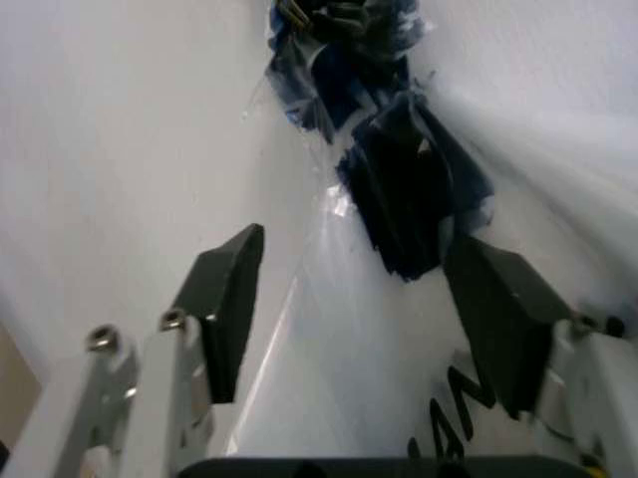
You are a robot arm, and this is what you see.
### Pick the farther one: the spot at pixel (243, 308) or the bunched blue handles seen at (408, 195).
the bunched blue handles seen at (408, 195)

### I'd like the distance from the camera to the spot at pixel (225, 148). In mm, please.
182 millimeters

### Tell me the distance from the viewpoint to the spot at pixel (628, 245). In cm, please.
10.2 centimeters

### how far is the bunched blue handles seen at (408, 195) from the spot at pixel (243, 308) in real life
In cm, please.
7.1 centimeters

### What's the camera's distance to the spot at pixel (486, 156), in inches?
4.5 inches

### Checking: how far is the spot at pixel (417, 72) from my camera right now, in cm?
12.1 centimeters

